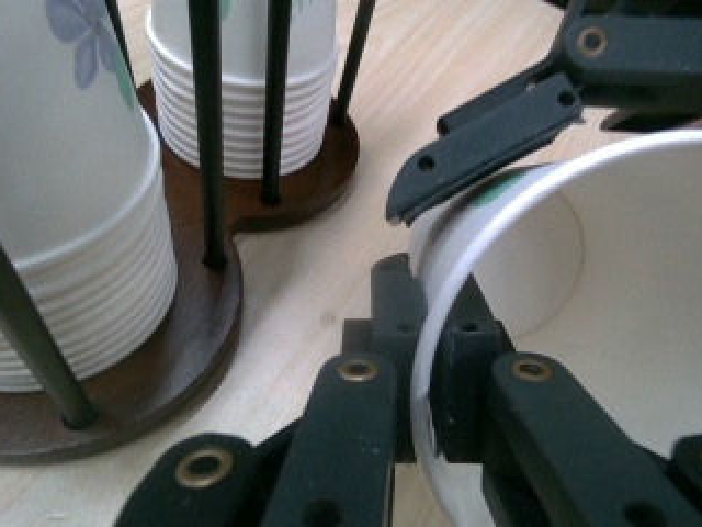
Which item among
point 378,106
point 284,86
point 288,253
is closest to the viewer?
point 284,86

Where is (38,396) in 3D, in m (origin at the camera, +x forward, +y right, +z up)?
(0.137, -0.088, -0.038)

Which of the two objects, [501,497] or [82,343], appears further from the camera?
[82,343]

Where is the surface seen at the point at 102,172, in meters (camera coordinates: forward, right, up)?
(0.103, -0.053, 0.019)

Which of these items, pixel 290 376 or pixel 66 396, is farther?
pixel 290 376

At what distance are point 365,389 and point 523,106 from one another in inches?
2.56

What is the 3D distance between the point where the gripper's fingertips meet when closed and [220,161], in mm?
68

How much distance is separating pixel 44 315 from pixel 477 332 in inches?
3.90

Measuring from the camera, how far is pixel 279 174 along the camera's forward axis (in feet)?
0.677

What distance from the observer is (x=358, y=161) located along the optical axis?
0.241 meters

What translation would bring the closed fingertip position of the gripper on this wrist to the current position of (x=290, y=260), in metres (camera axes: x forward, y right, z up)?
(0.084, -0.039, 0.009)

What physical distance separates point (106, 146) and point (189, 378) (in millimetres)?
77

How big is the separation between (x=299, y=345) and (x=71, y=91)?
11.2 cm

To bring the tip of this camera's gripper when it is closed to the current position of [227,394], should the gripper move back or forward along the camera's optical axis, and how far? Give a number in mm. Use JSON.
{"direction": "forward", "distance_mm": 47}

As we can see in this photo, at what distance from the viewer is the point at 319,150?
0.728ft

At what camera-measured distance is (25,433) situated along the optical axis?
131 millimetres

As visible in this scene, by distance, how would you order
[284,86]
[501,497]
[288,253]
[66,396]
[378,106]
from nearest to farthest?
[501,497] → [66,396] → [284,86] → [288,253] → [378,106]

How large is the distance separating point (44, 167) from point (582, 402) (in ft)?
0.325

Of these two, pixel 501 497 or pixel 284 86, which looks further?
pixel 284 86

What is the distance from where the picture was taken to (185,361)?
0.152 meters

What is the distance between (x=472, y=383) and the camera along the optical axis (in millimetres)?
75

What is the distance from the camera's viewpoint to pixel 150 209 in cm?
12.5

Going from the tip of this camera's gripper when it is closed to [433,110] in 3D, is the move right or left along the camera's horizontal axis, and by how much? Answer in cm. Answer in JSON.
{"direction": "right", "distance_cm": 3.4}

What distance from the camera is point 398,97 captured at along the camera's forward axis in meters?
0.281

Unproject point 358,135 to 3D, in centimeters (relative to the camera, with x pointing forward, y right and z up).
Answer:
(25.3, 0.4, 6.8)

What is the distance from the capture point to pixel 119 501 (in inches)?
5.40

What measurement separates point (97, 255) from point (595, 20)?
118 millimetres
